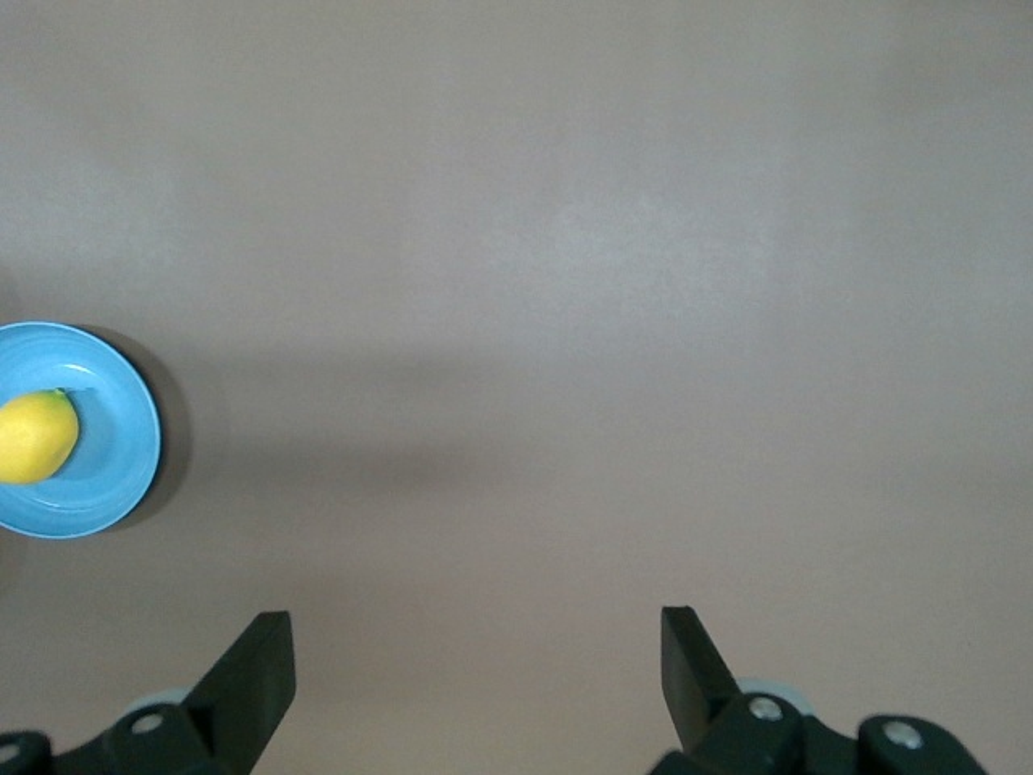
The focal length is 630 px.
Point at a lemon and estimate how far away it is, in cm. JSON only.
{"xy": [33, 436], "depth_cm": 51.8}
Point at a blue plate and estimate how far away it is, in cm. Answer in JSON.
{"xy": [107, 477], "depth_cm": 57.5}
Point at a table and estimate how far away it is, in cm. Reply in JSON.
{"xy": [476, 656], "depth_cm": 61.4}
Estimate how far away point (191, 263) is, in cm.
56.2
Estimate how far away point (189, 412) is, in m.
0.582
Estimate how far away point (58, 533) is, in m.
0.568
